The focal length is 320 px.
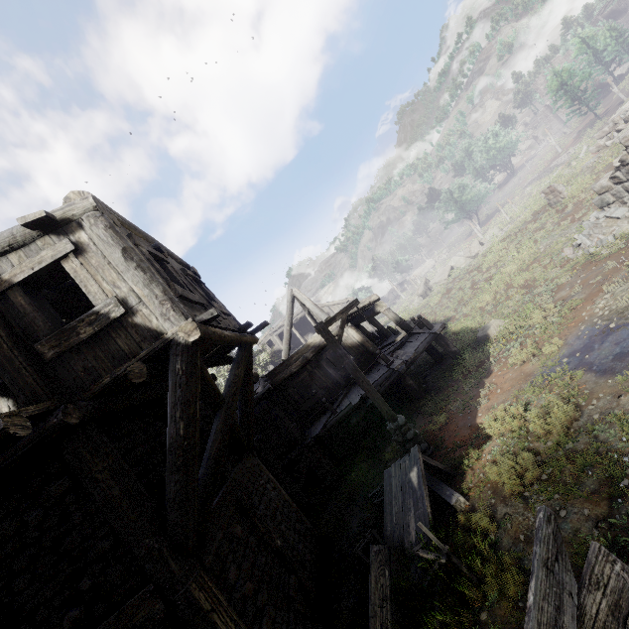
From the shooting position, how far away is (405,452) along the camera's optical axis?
8.88 m

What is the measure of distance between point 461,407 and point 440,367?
5.22m

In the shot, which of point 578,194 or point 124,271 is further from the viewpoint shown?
point 578,194

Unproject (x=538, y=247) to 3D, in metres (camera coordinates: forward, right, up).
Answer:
(16.69, 11.81, 3.52)

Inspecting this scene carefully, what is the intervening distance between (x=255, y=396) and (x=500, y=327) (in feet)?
32.8

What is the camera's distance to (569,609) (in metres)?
2.37

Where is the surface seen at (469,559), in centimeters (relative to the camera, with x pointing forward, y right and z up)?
(462, 227, -357)

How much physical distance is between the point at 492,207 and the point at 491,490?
76.2 metres

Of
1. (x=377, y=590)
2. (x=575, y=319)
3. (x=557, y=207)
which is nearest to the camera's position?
(x=377, y=590)

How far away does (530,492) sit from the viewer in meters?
5.23

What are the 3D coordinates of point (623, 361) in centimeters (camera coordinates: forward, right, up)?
(606, 593, -91)

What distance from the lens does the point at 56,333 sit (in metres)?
4.80

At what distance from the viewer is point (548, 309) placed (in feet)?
34.2

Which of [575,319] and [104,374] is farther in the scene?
[575,319]

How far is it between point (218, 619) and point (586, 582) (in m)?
4.36

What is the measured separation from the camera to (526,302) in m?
12.9

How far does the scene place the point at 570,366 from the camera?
23.6 ft

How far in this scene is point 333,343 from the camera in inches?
368

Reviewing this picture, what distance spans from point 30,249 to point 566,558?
766 centimetres

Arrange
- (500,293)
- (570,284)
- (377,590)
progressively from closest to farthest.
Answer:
(377,590) → (570,284) → (500,293)

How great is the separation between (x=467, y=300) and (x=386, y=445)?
38.2 ft

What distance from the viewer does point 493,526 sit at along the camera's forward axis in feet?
16.8
